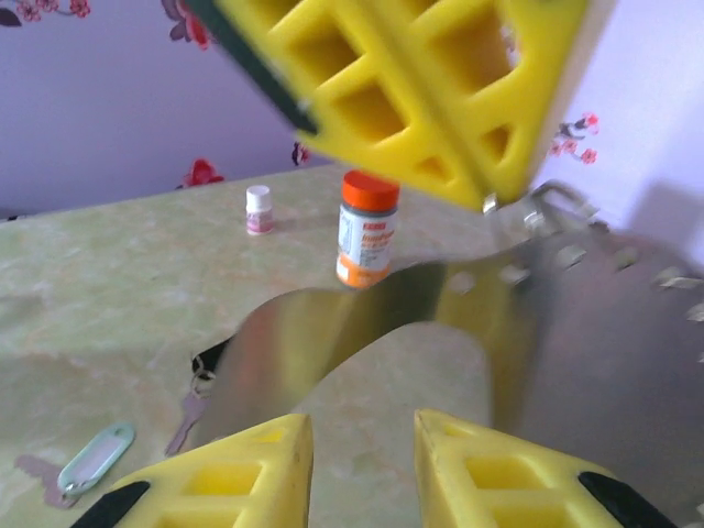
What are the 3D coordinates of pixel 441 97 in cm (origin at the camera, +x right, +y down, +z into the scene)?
(1.3, -2.4, 6.2)

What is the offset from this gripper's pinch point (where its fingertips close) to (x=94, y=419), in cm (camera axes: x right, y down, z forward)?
(-17.6, 6.7, 19.0)

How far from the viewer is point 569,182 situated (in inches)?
24.38

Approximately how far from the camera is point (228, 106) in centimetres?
64.8

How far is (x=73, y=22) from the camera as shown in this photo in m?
0.499

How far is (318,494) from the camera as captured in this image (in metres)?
0.255

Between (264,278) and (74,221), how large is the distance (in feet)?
0.819

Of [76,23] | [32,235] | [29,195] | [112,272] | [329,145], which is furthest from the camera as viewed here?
[29,195]

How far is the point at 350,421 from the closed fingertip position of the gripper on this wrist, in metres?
0.218

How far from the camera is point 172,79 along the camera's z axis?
23.14 inches

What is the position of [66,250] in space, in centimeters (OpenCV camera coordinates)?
(-30.1, -1.5, 44.3)

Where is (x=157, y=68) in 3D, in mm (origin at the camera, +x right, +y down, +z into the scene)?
(-265, -264, 571)

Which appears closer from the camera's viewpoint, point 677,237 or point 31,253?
point 31,253

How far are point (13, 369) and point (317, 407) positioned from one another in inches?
8.90

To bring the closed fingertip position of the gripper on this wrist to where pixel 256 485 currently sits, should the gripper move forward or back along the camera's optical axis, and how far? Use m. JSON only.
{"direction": "back", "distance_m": 0.029}

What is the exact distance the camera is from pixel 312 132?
0.245 ft

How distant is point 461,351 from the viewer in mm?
365

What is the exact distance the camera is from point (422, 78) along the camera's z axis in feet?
0.201

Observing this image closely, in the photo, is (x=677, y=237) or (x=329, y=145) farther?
(x=677, y=237)

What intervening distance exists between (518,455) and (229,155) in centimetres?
68.9

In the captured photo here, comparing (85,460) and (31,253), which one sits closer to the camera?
(85,460)

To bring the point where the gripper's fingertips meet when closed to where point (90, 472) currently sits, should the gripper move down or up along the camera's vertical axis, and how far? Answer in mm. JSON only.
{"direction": "down", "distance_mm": 87}

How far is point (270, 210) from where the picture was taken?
1.607 ft

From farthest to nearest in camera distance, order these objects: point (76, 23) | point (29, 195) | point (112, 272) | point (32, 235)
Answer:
point (29, 195) → point (76, 23) → point (32, 235) → point (112, 272)

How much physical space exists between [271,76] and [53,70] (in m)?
0.600

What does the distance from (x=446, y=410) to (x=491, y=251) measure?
0.817 ft

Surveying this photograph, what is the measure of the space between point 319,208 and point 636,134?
410 millimetres
